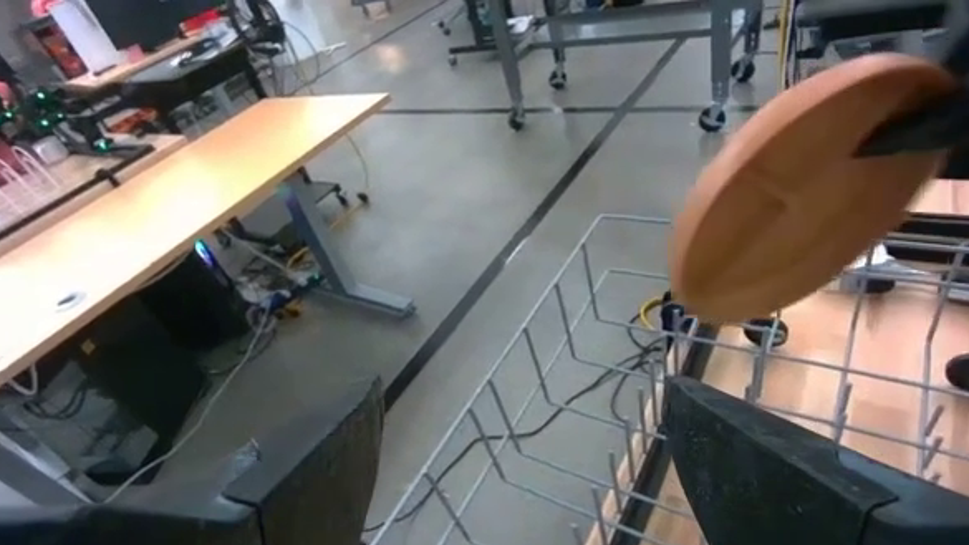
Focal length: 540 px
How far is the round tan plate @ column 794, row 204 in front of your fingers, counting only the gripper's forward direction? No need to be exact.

253 mm

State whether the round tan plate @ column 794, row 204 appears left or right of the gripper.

right

